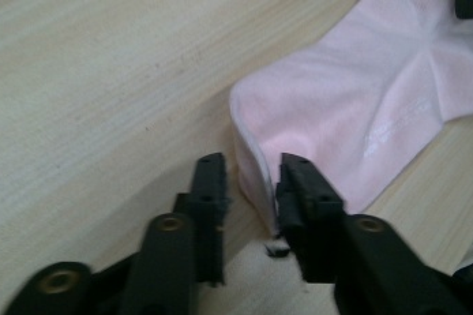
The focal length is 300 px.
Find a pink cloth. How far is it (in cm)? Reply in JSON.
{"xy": [348, 105], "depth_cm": 11.2}
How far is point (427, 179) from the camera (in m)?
0.14
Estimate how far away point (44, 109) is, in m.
0.11
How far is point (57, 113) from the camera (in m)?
0.11
